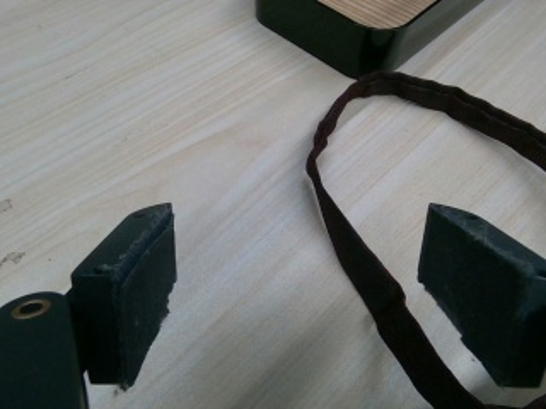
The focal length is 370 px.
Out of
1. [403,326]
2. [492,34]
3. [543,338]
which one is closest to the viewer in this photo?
[543,338]

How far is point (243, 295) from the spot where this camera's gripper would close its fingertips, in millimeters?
39

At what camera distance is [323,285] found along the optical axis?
0.139m

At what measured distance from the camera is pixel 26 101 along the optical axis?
0.184m

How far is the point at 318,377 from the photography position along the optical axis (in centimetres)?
12.3

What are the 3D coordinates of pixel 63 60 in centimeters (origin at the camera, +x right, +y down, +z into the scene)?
(-11.5, -7.9, 20.0)

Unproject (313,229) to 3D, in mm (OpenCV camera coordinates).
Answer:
(16, 10, 151)

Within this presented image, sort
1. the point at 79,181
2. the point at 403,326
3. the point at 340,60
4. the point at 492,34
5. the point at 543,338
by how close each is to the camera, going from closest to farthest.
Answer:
the point at 543,338 < the point at 403,326 < the point at 79,181 < the point at 340,60 < the point at 492,34

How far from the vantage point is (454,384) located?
0.392ft

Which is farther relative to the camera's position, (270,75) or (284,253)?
(270,75)

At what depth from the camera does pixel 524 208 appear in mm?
159

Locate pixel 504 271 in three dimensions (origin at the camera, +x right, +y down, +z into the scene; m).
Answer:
(0.044, 0.013, 0.071)

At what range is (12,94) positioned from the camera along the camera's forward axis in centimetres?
18.6

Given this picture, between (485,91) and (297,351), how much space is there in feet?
0.549

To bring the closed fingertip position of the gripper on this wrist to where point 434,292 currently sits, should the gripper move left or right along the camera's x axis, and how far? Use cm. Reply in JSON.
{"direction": "right", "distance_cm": 3.3}

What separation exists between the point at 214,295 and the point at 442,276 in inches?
3.12

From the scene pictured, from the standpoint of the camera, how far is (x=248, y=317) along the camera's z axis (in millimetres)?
132

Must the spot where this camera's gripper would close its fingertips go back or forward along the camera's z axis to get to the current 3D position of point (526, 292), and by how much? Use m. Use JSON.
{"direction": "back", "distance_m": 0.047}

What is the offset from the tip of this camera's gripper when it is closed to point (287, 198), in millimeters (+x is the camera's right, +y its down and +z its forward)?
(-1, -10, 45)

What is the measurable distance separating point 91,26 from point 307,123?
146 millimetres

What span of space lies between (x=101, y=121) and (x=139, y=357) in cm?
13.7

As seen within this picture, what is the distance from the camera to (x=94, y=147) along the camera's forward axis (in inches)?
6.68

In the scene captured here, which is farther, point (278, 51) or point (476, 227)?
point (278, 51)

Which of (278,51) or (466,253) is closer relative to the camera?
(466,253)

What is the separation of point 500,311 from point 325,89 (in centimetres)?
14.7

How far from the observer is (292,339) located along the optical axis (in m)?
0.129

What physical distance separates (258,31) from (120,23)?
0.273ft
